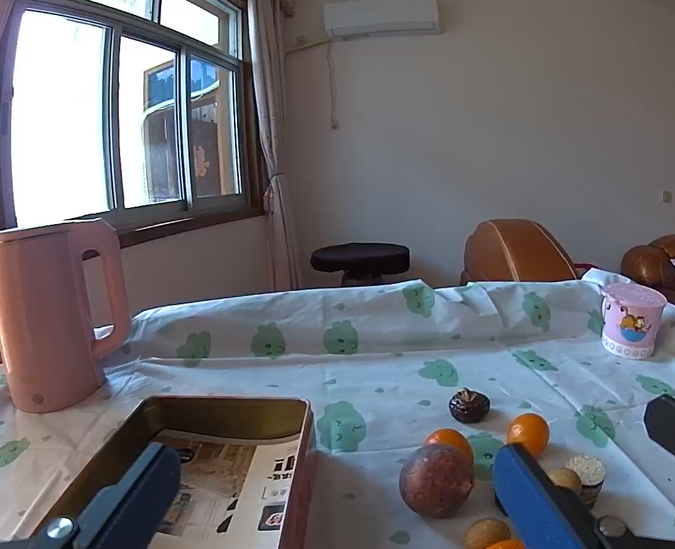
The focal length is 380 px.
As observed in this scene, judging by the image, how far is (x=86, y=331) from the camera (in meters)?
0.389

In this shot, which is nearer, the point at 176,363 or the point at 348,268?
the point at 176,363

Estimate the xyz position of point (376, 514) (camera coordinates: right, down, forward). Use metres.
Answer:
(0.026, 0.154, 0.211)

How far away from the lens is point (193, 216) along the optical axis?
184.0cm

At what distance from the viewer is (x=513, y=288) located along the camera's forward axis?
0.527m

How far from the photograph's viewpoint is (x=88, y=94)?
1.173 meters

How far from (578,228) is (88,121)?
2.884 metres

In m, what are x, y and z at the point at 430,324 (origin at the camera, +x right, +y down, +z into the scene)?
(0.121, 0.063, 0.482)

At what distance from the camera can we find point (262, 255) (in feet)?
8.052

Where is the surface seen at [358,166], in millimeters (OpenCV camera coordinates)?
(142, -760, 2591)

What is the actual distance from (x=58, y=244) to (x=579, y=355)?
0.650 meters

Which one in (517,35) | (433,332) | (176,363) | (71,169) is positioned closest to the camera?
(176,363)

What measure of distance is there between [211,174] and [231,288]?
2.302 feet

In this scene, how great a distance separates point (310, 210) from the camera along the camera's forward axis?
106.61 inches

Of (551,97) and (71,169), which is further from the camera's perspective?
(551,97)

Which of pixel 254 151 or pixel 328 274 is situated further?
pixel 328 274

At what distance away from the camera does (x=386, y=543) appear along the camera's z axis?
0.606 ft

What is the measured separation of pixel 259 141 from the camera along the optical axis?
237.1cm

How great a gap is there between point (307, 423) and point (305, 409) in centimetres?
2.9

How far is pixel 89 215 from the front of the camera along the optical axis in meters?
1.237

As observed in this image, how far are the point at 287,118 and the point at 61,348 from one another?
8.459 ft

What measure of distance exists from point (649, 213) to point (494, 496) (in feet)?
9.683

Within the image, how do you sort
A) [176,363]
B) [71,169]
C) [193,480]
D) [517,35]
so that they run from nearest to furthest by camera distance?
[193,480], [176,363], [71,169], [517,35]
